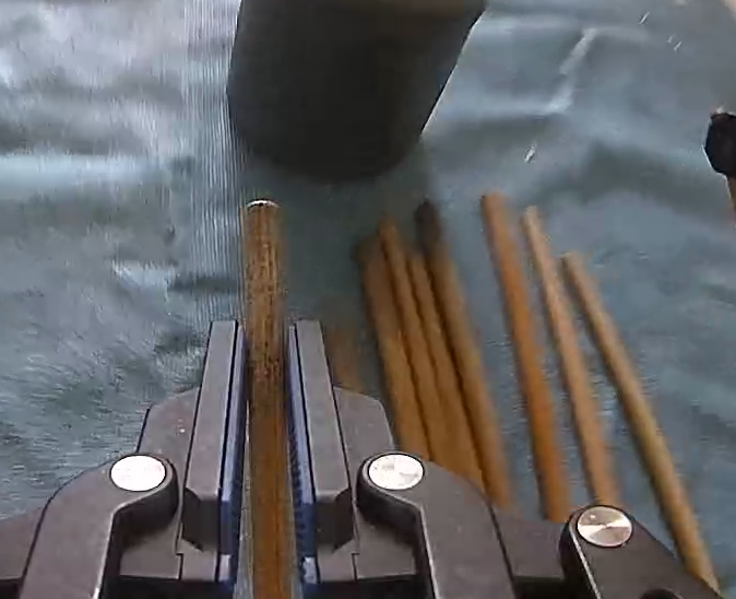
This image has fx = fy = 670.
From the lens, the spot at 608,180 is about 284 millimetres away.
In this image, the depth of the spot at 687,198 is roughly 299 millimetres.
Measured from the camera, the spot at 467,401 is 213 millimetres away.
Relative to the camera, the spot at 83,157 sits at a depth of 208 millimetres.
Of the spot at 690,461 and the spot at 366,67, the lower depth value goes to the spot at 366,67.
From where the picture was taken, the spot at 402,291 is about 222 millimetres away.
